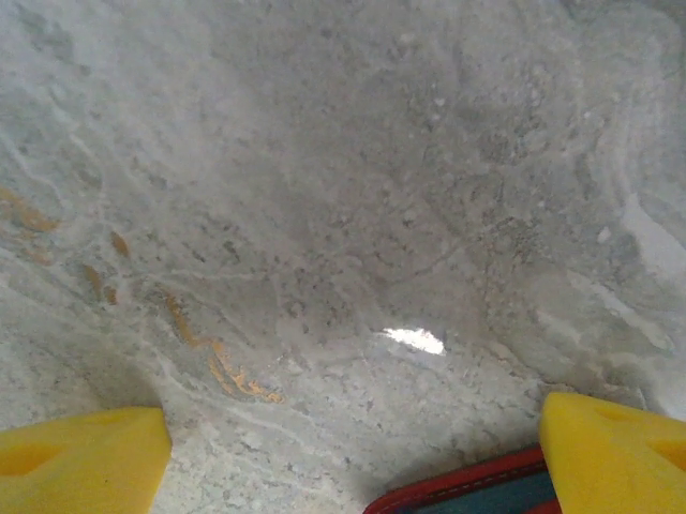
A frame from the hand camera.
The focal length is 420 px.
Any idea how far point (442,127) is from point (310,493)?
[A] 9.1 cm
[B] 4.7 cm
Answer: [A]
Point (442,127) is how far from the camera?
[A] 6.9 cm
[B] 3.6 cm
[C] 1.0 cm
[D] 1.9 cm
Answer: [A]
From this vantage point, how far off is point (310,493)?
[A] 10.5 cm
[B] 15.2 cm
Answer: [A]
